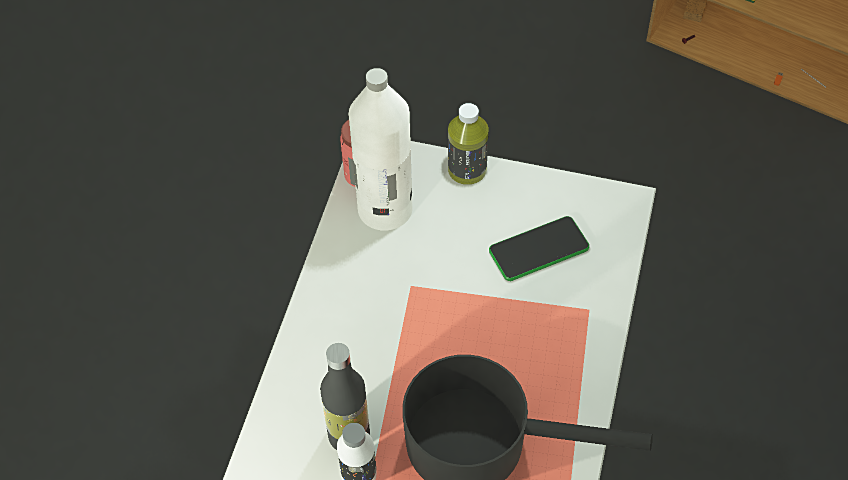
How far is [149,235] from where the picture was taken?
10.036 feet

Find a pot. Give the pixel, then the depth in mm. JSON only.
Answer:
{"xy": [481, 421], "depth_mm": 1801}

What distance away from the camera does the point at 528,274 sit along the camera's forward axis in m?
1.946

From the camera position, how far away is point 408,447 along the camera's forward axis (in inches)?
68.45

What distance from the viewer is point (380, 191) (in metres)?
1.916

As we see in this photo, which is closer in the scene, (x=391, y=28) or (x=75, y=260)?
(x=75, y=260)

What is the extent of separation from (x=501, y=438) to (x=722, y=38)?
1.933 meters

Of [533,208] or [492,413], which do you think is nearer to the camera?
[492,413]

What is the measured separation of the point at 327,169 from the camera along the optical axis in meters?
3.167

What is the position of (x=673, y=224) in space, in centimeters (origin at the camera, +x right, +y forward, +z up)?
(60.2, 305.6, 3.7)

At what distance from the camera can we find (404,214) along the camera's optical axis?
6.520 feet

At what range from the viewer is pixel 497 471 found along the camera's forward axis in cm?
170.6

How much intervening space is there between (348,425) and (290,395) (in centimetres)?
19.5

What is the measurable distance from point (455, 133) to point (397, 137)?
0.552 feet

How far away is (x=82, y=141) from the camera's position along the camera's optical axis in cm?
323.0

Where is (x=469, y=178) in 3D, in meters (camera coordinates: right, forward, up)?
(0.073, 2.036, 0.099)

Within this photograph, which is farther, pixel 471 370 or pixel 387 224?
pixel 387 224

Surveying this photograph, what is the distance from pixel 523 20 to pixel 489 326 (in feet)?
5.668

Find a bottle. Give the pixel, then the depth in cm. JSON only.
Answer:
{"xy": [356, 454], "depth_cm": 166.9}
